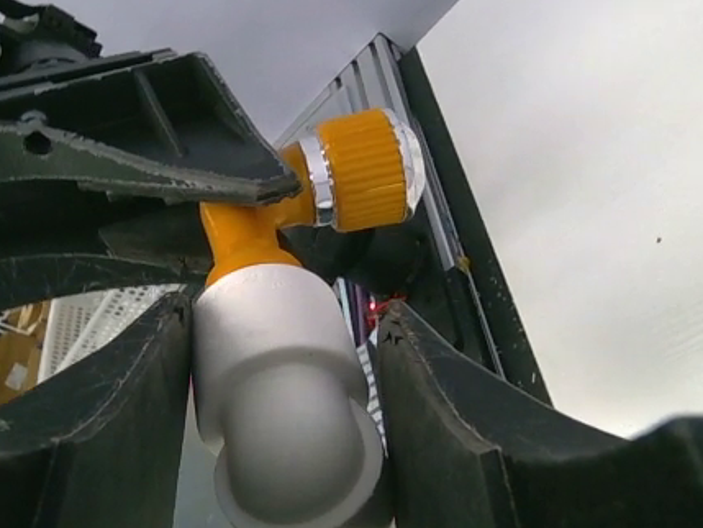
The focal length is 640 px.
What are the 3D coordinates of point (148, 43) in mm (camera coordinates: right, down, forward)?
(-227, -246, 689)

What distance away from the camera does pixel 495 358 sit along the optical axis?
1.512ft

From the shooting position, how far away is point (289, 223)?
0.19 m

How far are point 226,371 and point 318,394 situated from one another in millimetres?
19

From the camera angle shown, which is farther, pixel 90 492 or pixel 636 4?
pixel 636 4

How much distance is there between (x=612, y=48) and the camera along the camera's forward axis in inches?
18.38

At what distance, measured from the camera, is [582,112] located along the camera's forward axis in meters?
0.47

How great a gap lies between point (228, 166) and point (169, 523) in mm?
100

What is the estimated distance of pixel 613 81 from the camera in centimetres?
45.6

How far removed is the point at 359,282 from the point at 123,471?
0.43 m

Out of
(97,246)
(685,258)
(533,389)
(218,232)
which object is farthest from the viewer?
(533,389)

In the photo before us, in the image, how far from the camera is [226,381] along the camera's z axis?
0.412ft

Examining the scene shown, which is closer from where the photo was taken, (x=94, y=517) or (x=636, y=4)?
(x=94, y=517)

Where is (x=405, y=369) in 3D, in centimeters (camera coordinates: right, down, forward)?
(0.9, 1.8, 11.2)

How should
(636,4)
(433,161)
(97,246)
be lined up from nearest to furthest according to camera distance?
(97,246) → (636,4) → (433,161)

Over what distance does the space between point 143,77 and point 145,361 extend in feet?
0.45

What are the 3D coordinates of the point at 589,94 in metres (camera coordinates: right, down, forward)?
(0.170, -0.122, 0.468)

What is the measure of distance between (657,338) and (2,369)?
144.43 inches

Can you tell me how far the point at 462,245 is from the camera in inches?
20.52

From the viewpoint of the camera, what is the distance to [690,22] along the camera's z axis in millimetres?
424

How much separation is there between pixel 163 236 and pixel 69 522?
15.5 cm

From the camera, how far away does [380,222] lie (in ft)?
0.68

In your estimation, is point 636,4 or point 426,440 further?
point 636,4
